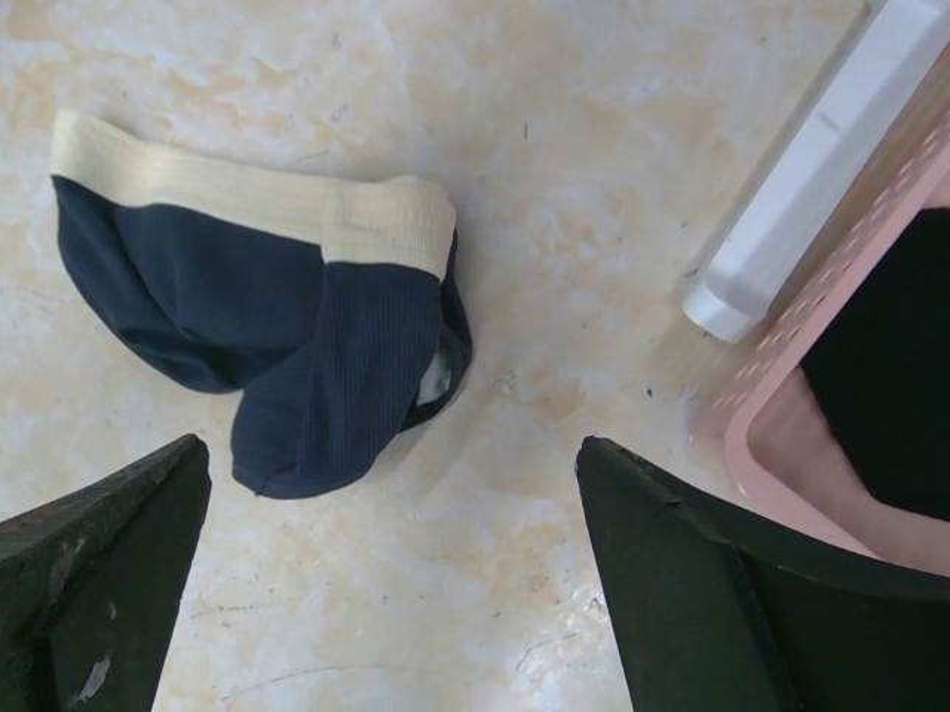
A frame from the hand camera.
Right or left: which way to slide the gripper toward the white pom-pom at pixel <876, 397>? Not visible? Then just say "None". None
